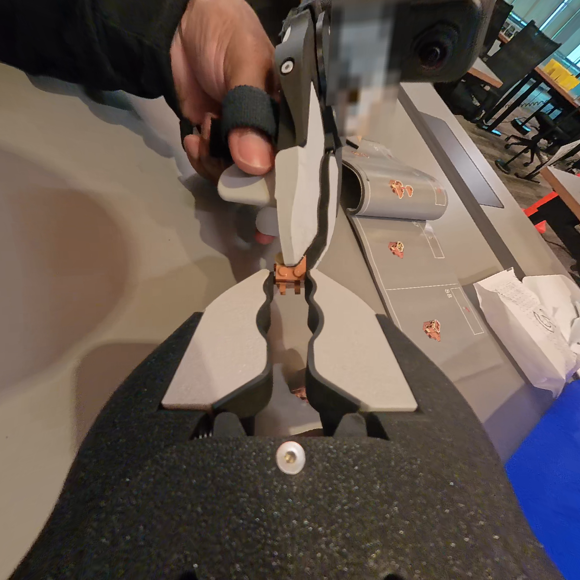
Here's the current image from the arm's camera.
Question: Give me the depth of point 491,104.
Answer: 220.1 cm.

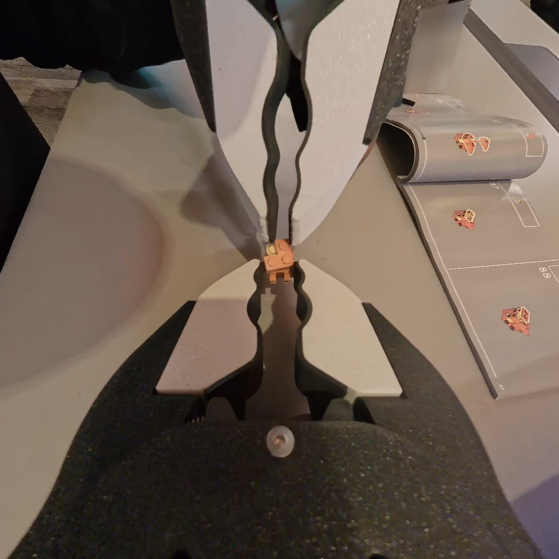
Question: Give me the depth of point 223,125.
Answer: 9.9 cm.

